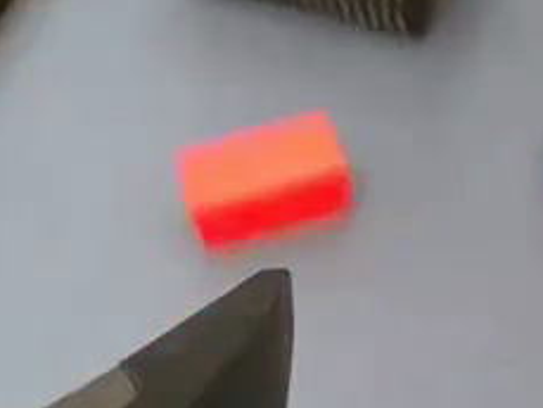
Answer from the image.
**Along whichever side is longest, how long is the red block at (266, 181) (m)? Reply in plain English.**
Judging from the image, the red block at (266, 181) is about 0.062 m long.

**What's the minimum gripper opening that fits around the red block at (266, 181) (m)? Reply in plain English.**
The breadth of the red block at (266, 181) is about 0.043 m.

**What depth does the camera see the red block at (266, 181) at (m)? Reply in plain English.**
The camera depth at the red block at (266, 181) is 0.293 m.

